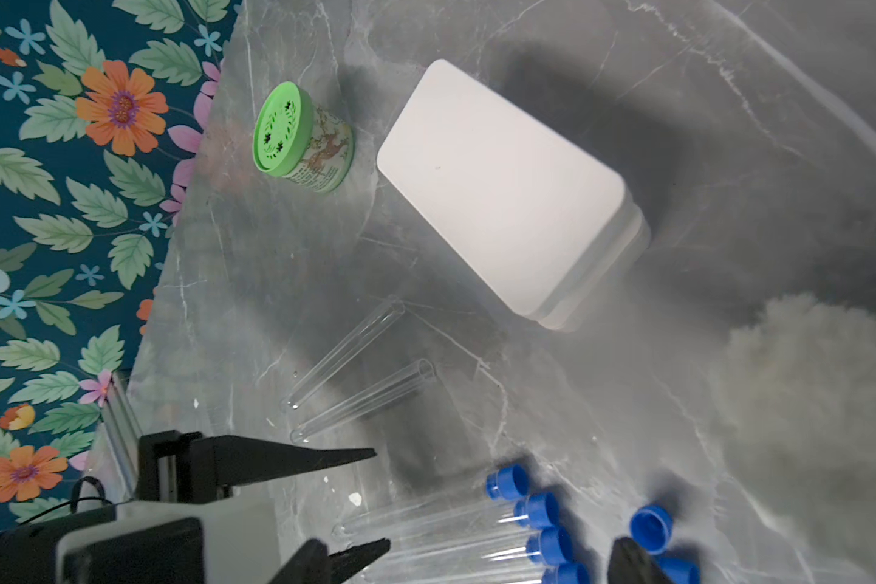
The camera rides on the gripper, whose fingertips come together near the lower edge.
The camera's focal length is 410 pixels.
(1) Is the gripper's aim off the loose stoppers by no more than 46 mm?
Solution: no
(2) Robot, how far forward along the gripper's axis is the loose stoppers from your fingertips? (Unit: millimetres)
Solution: That'd be 58 mm.
